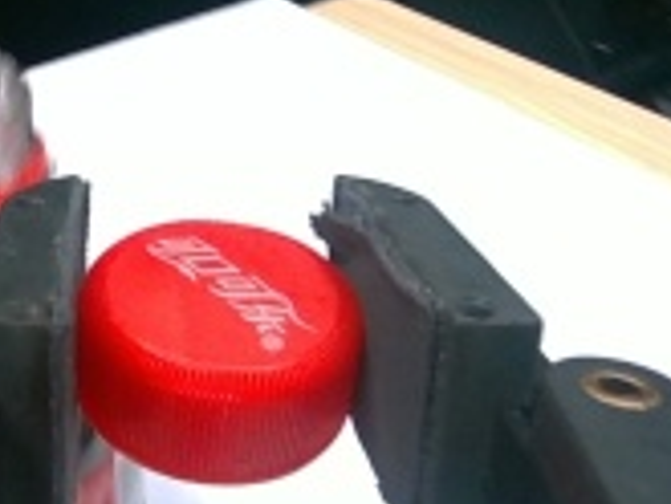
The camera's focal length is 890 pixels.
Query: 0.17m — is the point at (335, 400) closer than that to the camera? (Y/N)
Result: Y
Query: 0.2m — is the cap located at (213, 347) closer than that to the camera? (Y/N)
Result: Y
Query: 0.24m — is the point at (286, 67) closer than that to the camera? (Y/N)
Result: N
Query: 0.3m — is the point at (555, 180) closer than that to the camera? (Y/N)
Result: N
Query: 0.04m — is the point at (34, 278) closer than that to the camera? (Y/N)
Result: N
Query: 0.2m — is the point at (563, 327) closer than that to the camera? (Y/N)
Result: N
